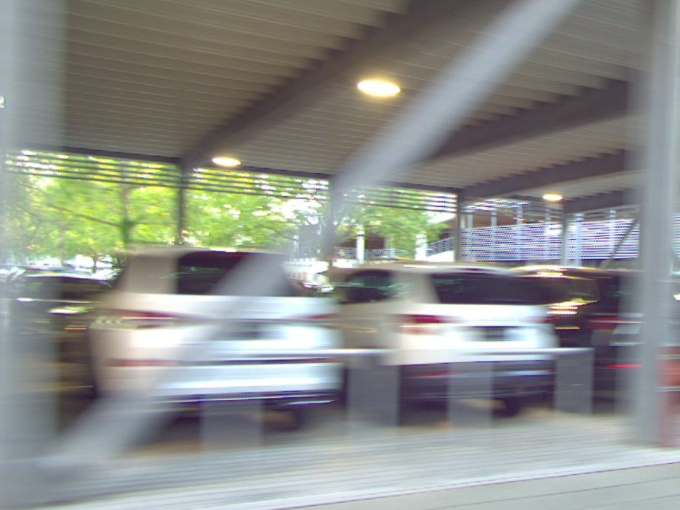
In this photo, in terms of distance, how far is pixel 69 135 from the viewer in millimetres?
23967

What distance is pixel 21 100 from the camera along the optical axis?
4.68m

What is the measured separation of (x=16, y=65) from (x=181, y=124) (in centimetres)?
1719

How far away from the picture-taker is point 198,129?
22526mm

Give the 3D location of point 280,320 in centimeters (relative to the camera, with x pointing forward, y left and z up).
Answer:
(642, 46, -51)

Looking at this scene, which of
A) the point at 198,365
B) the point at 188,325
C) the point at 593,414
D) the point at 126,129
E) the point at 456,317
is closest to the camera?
the point at 188,325

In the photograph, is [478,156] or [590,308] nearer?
[590,308]

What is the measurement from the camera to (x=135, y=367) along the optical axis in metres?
6.13

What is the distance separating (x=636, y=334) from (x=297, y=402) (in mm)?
3137

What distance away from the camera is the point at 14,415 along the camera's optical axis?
15.4 ft

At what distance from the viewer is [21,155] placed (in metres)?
4.61

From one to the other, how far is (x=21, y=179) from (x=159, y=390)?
1437 millimetres

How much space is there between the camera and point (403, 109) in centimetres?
568

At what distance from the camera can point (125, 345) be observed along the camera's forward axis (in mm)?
6164

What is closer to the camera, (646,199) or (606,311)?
(646,199)

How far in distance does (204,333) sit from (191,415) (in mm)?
2832

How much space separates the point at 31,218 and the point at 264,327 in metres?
2.23

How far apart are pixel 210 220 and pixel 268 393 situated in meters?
49.0

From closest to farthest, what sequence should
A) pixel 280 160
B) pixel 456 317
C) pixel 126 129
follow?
pixel 456 317, pixel 126 129, pixel 280 160

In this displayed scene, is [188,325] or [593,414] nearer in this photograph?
[188,325]

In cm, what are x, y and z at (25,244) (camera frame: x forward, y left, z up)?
(469, 176, 5)

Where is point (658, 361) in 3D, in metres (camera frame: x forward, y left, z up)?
(6.59, -2.81, -0.90)

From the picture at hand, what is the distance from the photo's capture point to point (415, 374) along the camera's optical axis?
23.4 feet
